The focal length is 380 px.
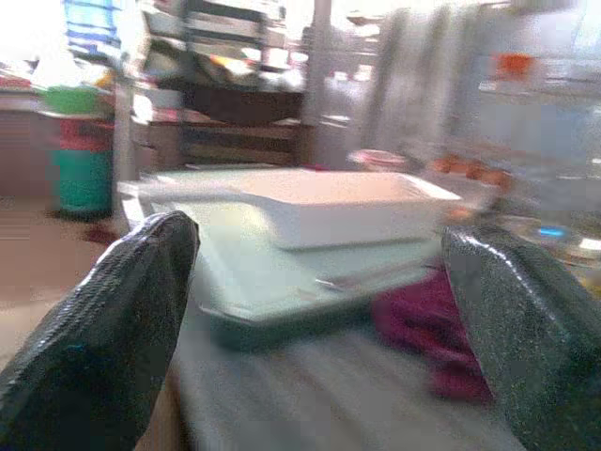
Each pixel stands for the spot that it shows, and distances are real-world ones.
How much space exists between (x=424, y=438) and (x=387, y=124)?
889 mm

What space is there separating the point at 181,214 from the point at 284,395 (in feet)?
0.59

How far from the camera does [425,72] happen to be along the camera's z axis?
88.0 centimetres

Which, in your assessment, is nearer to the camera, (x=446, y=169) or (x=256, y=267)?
(x=256, y=267)

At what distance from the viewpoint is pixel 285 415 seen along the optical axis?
22.1cm

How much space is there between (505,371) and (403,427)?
174 mm

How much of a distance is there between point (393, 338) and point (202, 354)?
14.0cm

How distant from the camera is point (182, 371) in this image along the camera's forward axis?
0.828ft

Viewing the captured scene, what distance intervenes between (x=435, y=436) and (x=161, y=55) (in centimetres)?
118.6

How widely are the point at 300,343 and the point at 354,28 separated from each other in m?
1.03

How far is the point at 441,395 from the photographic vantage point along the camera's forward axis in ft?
0.79

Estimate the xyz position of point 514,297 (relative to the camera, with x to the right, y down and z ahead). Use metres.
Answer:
(0.039, 0.014, 0.068)

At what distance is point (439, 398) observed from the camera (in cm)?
23.8

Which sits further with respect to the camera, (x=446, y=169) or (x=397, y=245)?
(x=446, y=169)

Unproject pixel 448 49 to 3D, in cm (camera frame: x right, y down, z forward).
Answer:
(32.4, -37.4, 83.1)

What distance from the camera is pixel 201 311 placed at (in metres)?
0.29

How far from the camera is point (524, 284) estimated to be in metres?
0.07

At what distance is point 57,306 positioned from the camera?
2.42 inches

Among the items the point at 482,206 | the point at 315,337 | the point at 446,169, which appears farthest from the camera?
the point at 446,169

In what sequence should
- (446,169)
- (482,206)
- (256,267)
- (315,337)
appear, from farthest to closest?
(446,169) → (482,206) → (256,267) → (315,337)

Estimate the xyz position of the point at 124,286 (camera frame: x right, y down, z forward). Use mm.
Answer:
(-30, 11, 64)

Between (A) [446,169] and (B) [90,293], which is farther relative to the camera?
(A) [446,169]

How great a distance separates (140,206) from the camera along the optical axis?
0.34 meters
